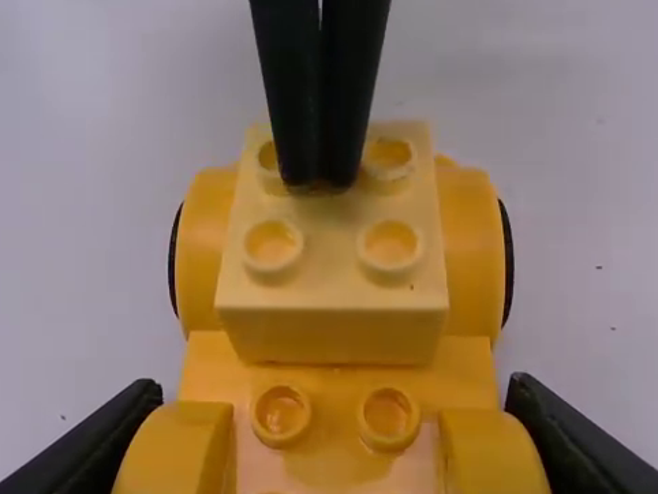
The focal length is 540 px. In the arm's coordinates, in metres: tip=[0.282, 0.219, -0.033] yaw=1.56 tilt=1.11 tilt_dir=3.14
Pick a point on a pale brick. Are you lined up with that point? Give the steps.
Pale brick: pixel (333, 311)
Spot straight below the gripper: (331, 407)
Error right in the picture ≈ 0.001 m
Error up in the picture ≈ 0.003 m
Picture right, in the arm's axes = (cos(yaw), sin(yaw)) = (cos(1.56), sin(1.56)) = (0.011, 1.000)
Picture up, in the arm's axes = (-sin(yaw), cos(yaw)) = (-1.000, 0.011)
Move = error right × picture right + error up × picture up = 0.001 × (0.011, 1.000) + 0.003 × (-1.000, 0.011) = (-0.003, 0.001) m
New position = tip + move = (0.282, 0.219) + (-0.003, 0.001) = (0.279, 0.220) m
Distance to move = √((-0.003)² + 0.001²) = 0.003 m
Lined up (within 0.02 m)? 0.003 < 0.02, so yes
